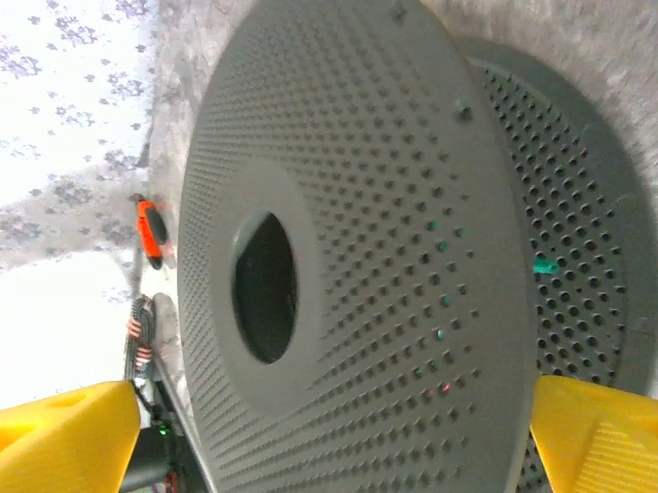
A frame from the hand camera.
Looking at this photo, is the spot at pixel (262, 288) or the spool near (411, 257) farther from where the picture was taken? The spot at pixel (262, 288)
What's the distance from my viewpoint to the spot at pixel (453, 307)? About 7.3 cm
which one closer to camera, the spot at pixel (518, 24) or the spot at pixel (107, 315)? The spot at pixel (518, 24)
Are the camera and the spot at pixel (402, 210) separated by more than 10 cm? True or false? False
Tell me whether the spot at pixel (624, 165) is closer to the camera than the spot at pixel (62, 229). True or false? True
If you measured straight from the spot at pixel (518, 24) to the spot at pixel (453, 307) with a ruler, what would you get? About 11.1 cm
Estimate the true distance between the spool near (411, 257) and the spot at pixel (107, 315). About 74.7 cm
